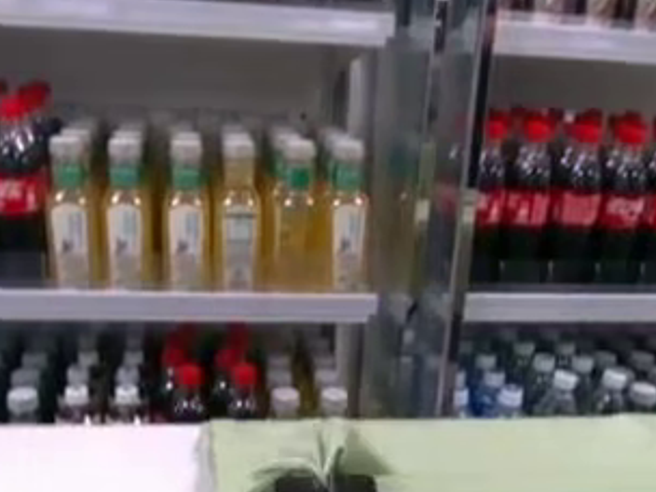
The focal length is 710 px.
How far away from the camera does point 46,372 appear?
1019 millimetres

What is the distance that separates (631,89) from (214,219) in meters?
0.85

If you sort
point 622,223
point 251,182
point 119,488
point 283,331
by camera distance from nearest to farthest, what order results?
1. point 119,488
2. point 251,182
3. point 622,223
4. point 283,331

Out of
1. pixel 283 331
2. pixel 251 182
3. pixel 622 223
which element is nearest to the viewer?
pixel 251 182

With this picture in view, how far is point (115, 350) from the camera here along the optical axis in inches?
43.51

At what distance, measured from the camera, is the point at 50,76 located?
1.16 m

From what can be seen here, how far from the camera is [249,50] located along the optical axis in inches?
48.13

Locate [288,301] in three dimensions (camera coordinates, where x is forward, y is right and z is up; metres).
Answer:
(0.942, -0.054, -0.074)

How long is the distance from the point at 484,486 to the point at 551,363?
31.34 inches

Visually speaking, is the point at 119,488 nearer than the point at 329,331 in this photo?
Yes

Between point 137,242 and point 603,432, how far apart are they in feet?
2.09

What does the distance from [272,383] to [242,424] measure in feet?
2.10

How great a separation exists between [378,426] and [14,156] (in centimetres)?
64.6

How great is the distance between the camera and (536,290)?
103.2cm

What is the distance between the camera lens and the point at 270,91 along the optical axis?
49.17 inches

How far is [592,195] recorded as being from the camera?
103.0 centimetres

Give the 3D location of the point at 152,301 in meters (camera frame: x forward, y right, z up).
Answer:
(0.905, -0.228, -0.071)

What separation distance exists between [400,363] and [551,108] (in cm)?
61.4

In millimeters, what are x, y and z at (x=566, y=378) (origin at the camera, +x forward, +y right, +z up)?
(1062, 350, -197)

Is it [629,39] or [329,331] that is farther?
[329,331]

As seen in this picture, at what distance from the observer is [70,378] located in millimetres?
991

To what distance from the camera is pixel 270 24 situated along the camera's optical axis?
0.90m

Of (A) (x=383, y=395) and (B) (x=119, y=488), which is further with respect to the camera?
(A) (x=383, y=395)
